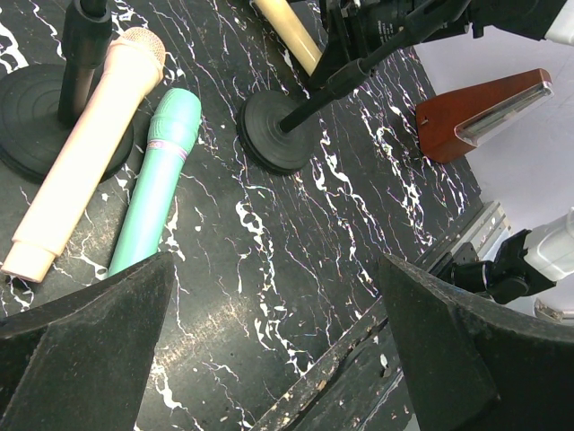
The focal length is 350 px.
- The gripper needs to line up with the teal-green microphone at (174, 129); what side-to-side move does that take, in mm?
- Left: 96 mm
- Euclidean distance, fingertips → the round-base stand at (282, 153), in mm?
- 291 mm
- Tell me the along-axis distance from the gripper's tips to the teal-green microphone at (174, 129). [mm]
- 187 mm
